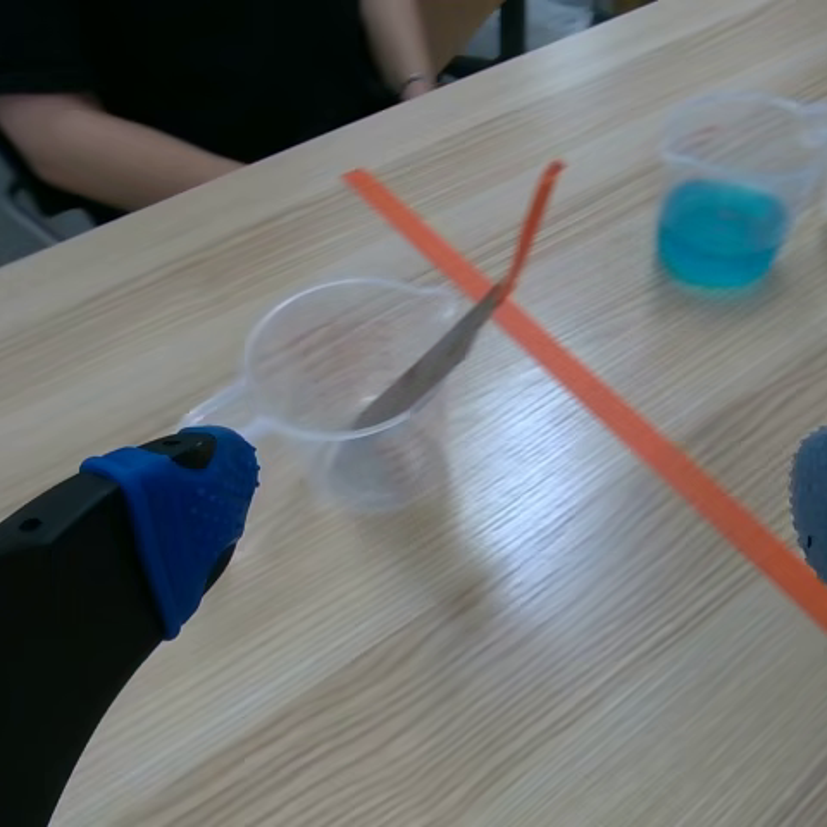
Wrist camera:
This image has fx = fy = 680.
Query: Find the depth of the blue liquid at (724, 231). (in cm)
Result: 39.2
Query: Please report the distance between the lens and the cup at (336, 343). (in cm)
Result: 34.0
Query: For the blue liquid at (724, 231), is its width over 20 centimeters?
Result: no
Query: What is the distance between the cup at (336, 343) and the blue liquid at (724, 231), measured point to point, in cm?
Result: 23.3
